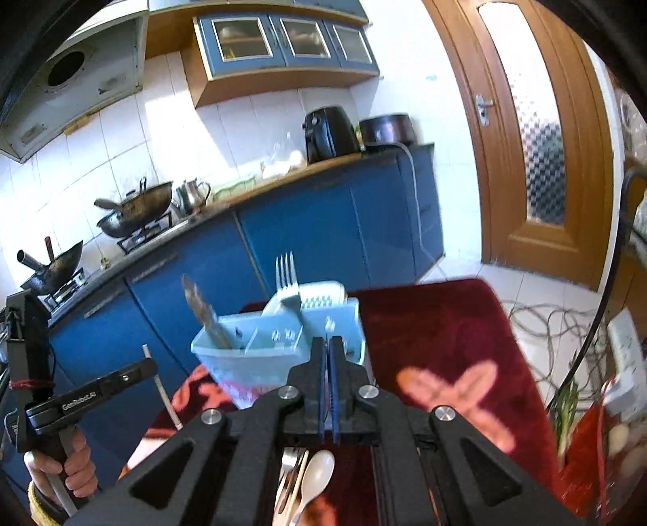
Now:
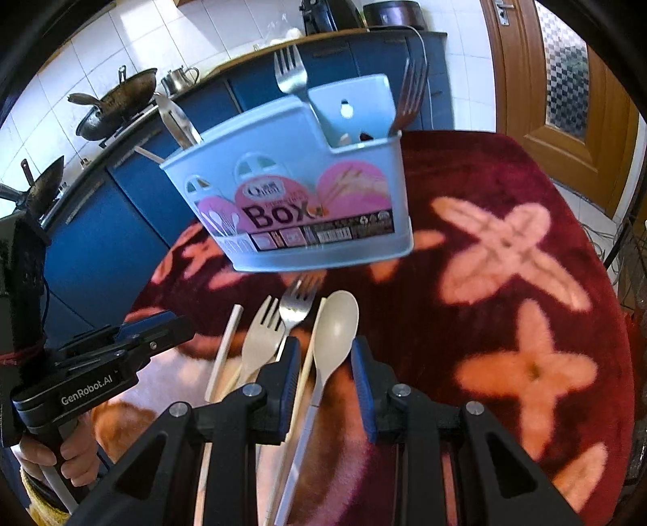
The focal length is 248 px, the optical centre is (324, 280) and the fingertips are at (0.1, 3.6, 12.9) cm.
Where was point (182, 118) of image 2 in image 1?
[202, 300]
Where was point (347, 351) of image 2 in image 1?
[323, 488]
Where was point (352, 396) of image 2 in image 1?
[325, 512]
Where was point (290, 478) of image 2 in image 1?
out of view
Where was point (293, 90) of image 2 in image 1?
[289, 301]
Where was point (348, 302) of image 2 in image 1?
[328, 458]
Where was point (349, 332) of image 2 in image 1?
[326, 478]
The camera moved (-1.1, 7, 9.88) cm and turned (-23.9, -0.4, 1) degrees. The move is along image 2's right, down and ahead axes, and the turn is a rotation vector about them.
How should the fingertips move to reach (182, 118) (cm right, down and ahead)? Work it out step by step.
In image 1: (202, 300)
Lens distortion: too large to triangulate
Depth ≈ 17.5 cm
Right of the camera ≈ -14.0 cm
Down from the camera ≈ -16.0 cm
Offset = (right, down, depth) − fingertips = (-14.0, -16.0, 17.5) − (0.1, 3.6, 12.9) = (-14.1, -19.6, 4.6) cm
Between the fingers? no
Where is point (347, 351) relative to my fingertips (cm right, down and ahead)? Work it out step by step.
In image 1: (323, 488)
Lens distortion: noticeable, but triangulation still works here
Without the rotation = (323, 488) rotated by (23.9, 0.4, -1) degrees = (327, 352)
Shift in x = 327 − 347 = -20 px
Pixels from centre = 327 − 324 = 3 px
Depth = (focal length × move right − pixels from centre × move ahead) / shift = (248 × (-1.1) − 3 × 9.88) / (-20) = (-272.8 − 29.64) / (-20) = -302.44 / (-20) = 15.1 cm
Right of the camera = (x − centre x) × depth / focal length = (347 − 324) × 15.1 / 248 = 1.4 cm
Down from the camera = (y − centre y) × depth / focal length = (351 − 280) × 15.1 / 248 = 4.3 cm
Offset = (right, down, depth) − fingertips = (1.4, 4.3, 15.1) − (0.1, 3.6, 12.9) = (1.3, 0.7, 2.2) cm
Between the fingers? no
